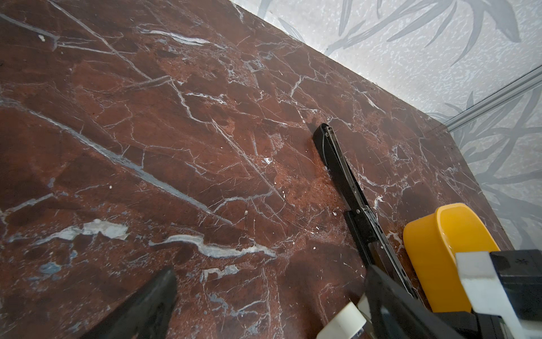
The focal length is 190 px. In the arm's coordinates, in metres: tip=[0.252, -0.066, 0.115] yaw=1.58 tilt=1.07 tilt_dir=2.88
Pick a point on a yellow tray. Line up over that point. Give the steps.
Yellow tray: pixel (454, 218)
Going straight down, the gripper lands at: (217, 285)
Error right in the image ≈ 0.399 m
Error up in the image ≈ 0.096 m
Image right, in the arm's axes = (cos(yaw), sin(yaw)) = (cos(1.58), sin(1.58)) = (-0.009, 1.000)
Image up, in the arm's axes = (-sin(yaw), cos(yaw)) = (-1.000, -0.009)
Move = error right × image right + error up × image up = 0.399 × (-0.009, 1.000) + 0.096 × (-1.000, -0.009) = (-0.100, 0.398) m
Goal = tip + move = (0.252, -0.066) + (-0.100, 0.398) = (0.152, 0.332) m
Distance to move = √((-0.100)² + 0.398²) = 0.410 m
Lined up already (within 0.02 m)? 0.410 ≥ 0.02, so no
